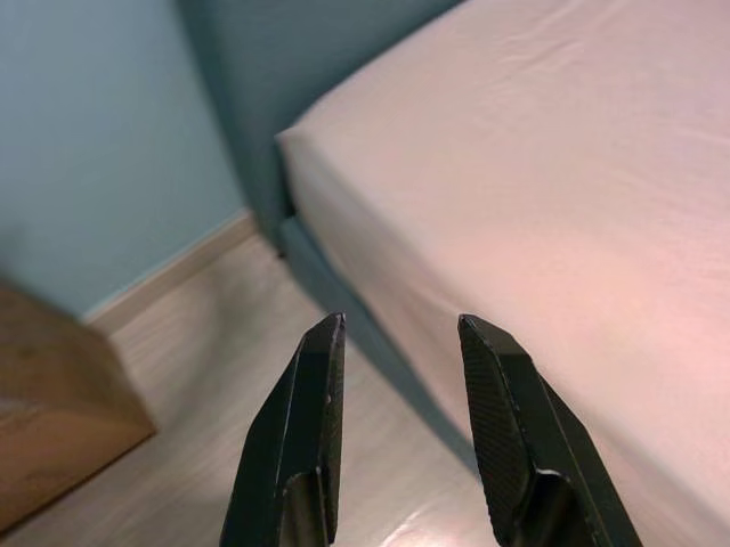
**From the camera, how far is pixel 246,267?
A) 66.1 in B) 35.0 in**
B) 35.0 in

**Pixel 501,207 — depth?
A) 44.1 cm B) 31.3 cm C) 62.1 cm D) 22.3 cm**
A) 44.1 cm

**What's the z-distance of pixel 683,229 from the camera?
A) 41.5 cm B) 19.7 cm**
A) 41.5 cm

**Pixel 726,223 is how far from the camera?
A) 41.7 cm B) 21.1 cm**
A) 41.7 cm

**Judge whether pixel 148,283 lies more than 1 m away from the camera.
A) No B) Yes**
A) No

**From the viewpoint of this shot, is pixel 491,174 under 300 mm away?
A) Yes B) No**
B) No

